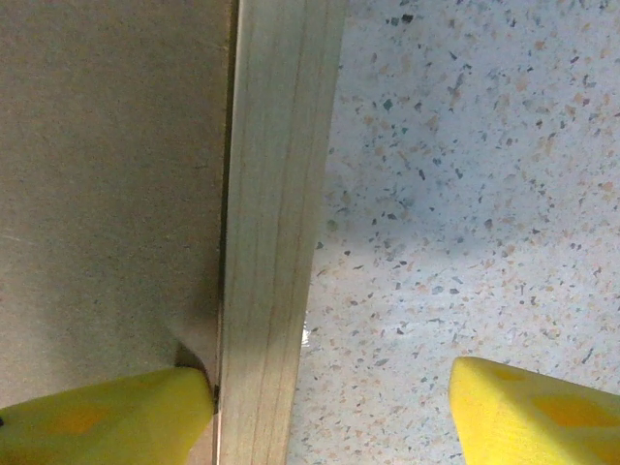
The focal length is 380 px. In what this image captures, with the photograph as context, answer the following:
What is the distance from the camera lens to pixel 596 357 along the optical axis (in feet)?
0.510

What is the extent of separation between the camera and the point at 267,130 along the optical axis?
75mm

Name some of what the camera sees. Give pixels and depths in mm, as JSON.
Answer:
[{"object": "board", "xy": [108, 175], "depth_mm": 77}]

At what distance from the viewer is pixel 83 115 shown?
0.073 m

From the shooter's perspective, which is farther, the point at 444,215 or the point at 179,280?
the point at 444,215

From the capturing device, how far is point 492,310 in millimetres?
131

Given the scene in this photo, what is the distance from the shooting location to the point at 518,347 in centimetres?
14.1

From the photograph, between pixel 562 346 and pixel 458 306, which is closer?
pixel 458 306

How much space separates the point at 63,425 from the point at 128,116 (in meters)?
0.056

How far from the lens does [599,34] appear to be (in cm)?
10.6

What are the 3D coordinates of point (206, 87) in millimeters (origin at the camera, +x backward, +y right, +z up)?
(-75, -21, 30)

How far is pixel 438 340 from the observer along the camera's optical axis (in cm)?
13.0

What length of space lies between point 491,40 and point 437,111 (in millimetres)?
23

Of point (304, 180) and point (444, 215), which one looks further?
point (444, 215)

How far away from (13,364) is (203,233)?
2.15 inches

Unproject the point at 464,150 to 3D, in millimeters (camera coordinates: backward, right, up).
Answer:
(-107, 44, 24)

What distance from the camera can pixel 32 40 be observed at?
0.222ft

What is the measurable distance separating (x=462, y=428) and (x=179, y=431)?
2.58 inches
